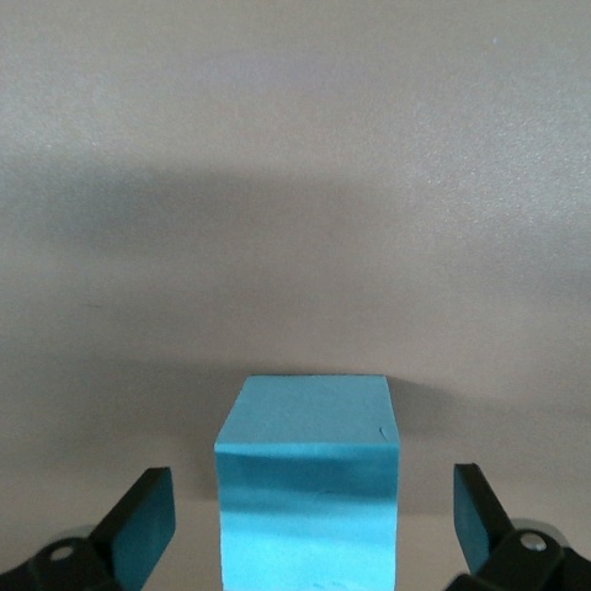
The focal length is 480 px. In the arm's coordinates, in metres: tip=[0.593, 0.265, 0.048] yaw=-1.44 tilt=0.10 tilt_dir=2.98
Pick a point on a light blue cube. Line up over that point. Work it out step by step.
Light blue cube: pixel (307, 446)
Going straight down, the gripper lands at: (315, 470)
Offset right in the image ≈ -0.002 m
Offset up in the image ≈ 0.012 m
Image right, in the arm's axes = (cos(yaw), sin(yaw)) = (cos(-1.44), sin(-1.44)) = (0.130, -0.991)
Image up, in the arm's axes = (-sin(yaw), cos(yaw)) = (0.991, 0.130)
Move = offset right * image right + offset up * image up = -0.002 * (0.130, -0.991) + 0.012 * (0.991, 0.130) = (0.012, 0.004) m
New position = tip + move = (0.593, 0.265) + (0.012, 0.004) = (0.605, 0.269) m
Length of the move = sqrt(0.012^2 + 0.004^2) = 0.013 m
Lined up before the move (within 0.02 m)? 0.013 < 0.02, so yes
